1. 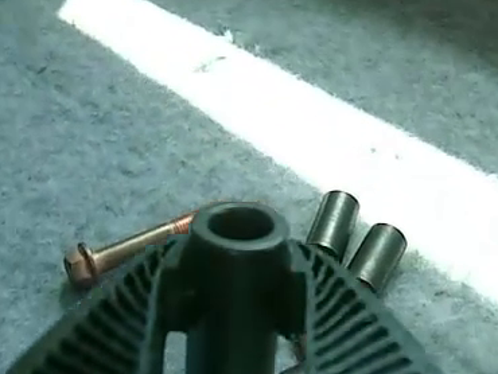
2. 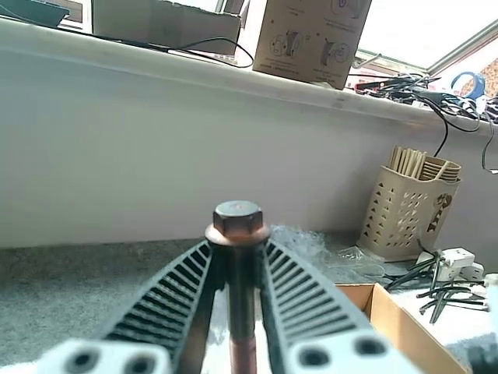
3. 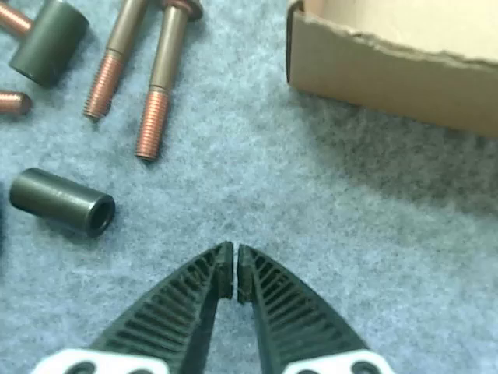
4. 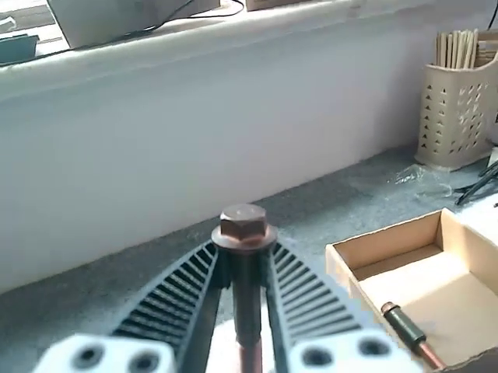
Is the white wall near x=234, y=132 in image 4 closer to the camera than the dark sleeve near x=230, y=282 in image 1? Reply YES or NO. NO
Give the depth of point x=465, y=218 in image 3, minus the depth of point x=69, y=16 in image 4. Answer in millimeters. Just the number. -348
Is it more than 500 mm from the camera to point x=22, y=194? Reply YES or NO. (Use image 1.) NO
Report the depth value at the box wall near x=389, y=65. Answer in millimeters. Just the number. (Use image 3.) 102
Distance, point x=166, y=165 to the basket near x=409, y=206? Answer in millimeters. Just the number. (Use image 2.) 406
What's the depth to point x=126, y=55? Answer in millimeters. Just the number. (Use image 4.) 388
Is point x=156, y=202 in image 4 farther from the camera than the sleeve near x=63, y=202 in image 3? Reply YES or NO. YES
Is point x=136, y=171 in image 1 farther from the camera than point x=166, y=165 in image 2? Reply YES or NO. NO
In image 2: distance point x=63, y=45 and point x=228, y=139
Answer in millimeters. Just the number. 240
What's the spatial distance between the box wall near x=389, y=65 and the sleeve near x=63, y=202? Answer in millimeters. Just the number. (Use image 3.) 120
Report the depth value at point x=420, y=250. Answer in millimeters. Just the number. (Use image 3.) 133
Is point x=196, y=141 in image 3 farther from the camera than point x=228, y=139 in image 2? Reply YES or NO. NO
